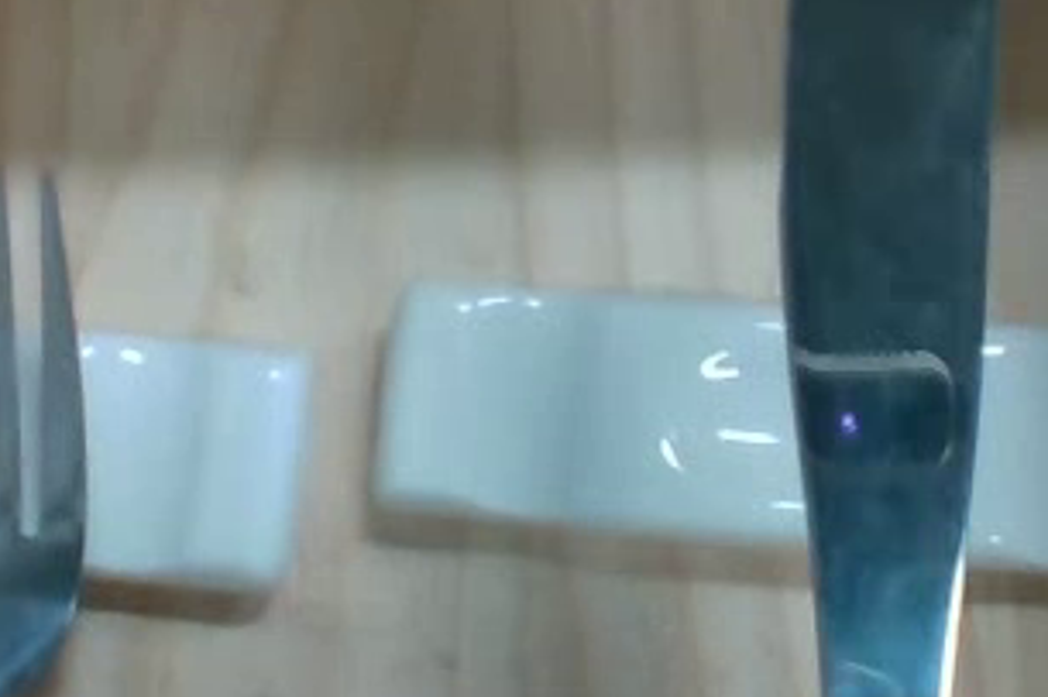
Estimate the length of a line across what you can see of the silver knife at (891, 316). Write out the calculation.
True size ≈ 1.6 cm
Edge pixels: (787, 312), (980, 320)
Size in the image = √((980 − 787)² + (320 − 312)²) = 193 px
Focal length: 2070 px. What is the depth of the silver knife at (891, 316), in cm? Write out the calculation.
Depth = focal length × true size / size in the image = 2070 × 1.6 / 193 = 17.2 cm
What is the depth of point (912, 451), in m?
0.177
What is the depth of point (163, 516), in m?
0.280
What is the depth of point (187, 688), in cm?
28.4
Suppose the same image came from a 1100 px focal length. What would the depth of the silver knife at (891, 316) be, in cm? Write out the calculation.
Depth = focal length × true size / size in the image = 1100 × 1.6 / 193 = 9.1 cm
